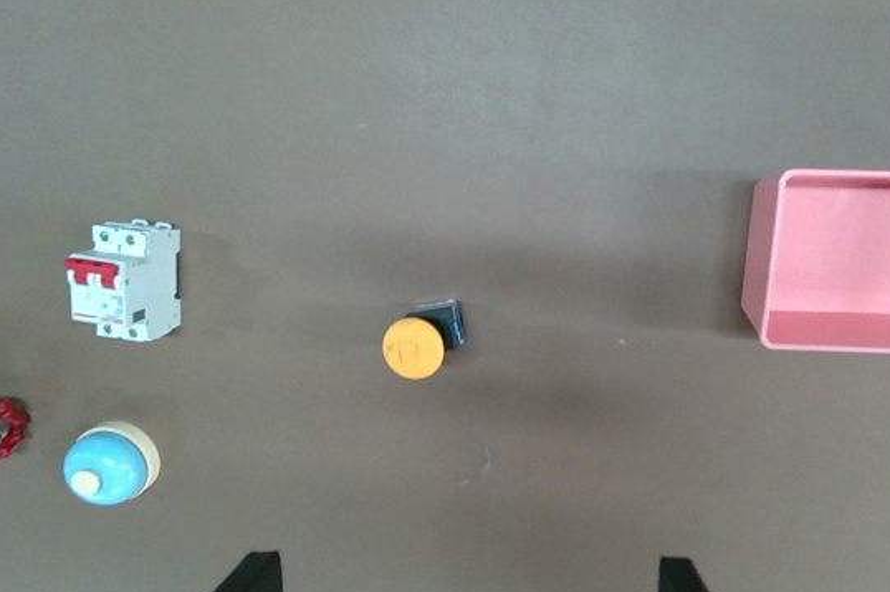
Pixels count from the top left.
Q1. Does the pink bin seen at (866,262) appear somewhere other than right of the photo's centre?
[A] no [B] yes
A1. [A] no

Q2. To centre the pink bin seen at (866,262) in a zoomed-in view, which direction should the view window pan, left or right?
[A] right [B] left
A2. [A] right

